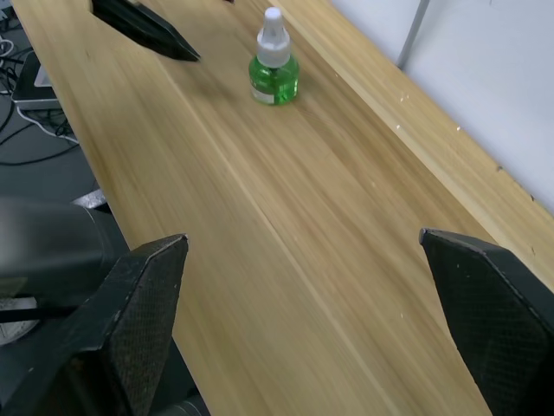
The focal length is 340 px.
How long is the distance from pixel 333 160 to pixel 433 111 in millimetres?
110

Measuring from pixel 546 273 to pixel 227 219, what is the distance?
0.794 feet

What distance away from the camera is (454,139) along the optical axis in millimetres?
295

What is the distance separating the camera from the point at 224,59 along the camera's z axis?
328mm

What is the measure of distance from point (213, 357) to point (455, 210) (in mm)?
213

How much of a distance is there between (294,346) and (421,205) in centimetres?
14.5

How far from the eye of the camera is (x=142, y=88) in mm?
317

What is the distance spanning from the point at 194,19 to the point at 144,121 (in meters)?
0.135

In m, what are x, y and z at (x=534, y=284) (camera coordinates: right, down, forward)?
(0.051, 0.016, 0.066)

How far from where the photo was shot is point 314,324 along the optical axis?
233mm

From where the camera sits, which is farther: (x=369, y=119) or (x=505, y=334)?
(x=369, y=119)

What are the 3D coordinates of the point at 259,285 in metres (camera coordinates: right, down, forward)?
(-0.013, 0.057, 0.243)

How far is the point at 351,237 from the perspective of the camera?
0.842 ft

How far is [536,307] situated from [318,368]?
185 millimetres

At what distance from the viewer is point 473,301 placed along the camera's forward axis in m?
0.077

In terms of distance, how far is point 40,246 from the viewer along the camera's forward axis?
33.2 centimetres

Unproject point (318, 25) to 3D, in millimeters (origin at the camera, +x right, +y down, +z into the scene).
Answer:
(44, -188, 351)

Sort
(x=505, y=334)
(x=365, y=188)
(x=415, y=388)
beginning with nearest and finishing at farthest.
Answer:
(x=505, y=334)
(x=415, y=388)
(x=365, y=188)

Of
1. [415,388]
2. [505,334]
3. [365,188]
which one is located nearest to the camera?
[505,334]

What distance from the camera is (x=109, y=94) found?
0.317 metres

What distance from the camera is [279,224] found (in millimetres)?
262

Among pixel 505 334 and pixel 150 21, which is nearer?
pixel 505 334
